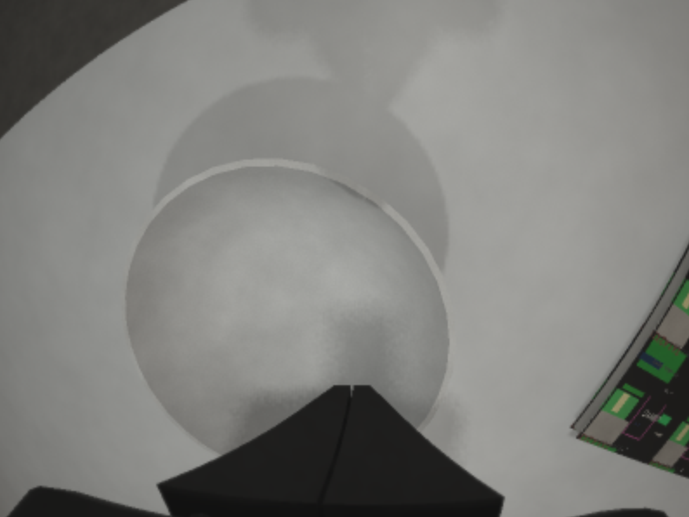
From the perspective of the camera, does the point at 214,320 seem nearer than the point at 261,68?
No

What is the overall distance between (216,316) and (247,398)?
0.166ft

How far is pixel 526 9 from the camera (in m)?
0.17

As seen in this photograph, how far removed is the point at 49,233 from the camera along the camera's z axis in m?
0.23

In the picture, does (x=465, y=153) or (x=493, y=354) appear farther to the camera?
(x=493, y=354)

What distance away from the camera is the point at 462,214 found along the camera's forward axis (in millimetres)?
198

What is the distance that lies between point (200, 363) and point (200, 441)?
0.04 m

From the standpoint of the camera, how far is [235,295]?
22.1 centimetres

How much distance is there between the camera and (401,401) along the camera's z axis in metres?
0.19

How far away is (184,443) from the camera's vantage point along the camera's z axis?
260mm

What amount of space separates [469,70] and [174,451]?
0.32 m

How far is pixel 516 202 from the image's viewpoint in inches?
7.60

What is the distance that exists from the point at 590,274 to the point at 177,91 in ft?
0.83

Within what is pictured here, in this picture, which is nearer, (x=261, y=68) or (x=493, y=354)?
(x=261, y=68)

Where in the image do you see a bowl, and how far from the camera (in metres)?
(282,301), 0.218 metres

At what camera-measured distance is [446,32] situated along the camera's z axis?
177 mm

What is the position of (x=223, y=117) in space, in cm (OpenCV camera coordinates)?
(-6.6, -7.6, 20.2)

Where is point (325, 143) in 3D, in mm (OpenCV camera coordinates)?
(-10, -58, 199)
